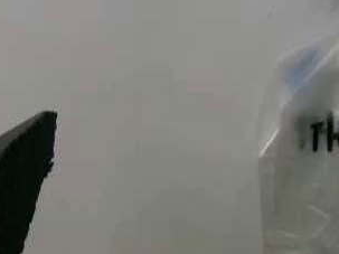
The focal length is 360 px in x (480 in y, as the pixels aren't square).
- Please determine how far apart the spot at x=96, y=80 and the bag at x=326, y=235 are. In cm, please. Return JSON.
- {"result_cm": 31.6}
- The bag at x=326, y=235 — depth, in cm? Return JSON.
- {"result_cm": 44.3}
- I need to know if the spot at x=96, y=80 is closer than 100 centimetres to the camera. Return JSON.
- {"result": true}
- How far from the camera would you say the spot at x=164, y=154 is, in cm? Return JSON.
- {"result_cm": 45.3}
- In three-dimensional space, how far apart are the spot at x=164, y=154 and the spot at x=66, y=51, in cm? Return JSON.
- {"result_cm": 15.3}
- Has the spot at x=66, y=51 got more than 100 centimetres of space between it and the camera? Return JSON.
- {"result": false}
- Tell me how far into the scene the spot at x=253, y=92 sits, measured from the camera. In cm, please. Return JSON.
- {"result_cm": 45.3}
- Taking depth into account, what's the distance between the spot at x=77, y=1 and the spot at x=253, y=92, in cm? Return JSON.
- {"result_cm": 23.1}
